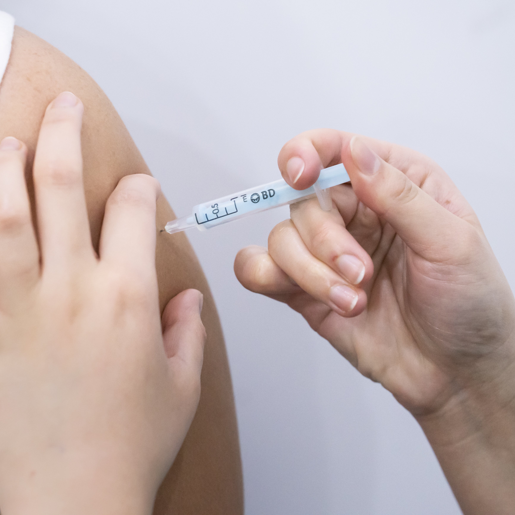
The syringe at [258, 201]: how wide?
1.1 cm
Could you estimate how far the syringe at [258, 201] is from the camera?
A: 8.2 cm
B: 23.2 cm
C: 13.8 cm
B
